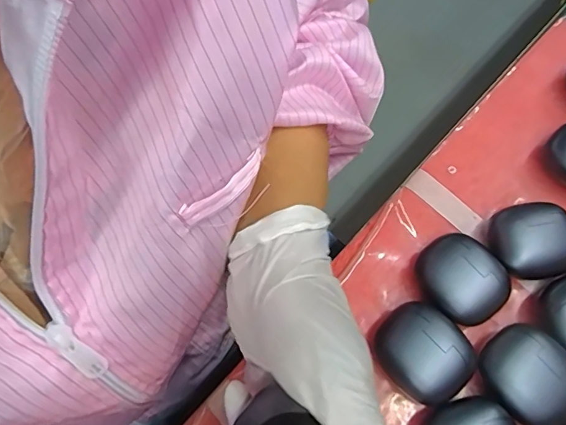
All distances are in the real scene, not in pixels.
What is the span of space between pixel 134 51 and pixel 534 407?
0.28 meters

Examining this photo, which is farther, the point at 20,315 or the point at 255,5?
the point at 20,315

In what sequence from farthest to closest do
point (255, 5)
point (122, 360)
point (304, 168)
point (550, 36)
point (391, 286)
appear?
point (550, 36)
point (391, 286)
point (304, 168)
point (122, 360)
point (255, 5)

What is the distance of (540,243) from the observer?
0.28m

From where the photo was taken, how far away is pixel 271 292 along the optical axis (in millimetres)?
186

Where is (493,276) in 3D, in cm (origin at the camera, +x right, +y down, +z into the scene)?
(13.1, 3.9, 27.1)

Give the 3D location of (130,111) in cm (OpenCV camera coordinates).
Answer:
(-6.0, -4.0, 17.6)

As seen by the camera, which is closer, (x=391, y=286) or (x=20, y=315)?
(x=20, y=315)

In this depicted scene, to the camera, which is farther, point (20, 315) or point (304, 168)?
point (304, 168)

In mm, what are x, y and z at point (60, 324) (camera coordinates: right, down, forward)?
(-98, 49, 198)

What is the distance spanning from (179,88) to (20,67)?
60mm

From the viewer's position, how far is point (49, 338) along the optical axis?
7.71 inches

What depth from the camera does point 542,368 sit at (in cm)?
25.1

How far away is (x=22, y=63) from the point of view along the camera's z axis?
10.9 centimetres

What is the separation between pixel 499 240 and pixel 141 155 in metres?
0.23

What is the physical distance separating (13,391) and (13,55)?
0.17m

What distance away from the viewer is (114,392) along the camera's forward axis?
22.4cm

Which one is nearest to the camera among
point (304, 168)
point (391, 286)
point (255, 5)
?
point (255, 5)

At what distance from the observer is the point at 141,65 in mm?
169

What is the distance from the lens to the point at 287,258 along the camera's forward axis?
192 mm

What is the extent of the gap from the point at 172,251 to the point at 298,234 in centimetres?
5.6

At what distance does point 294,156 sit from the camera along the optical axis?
9.36 inches
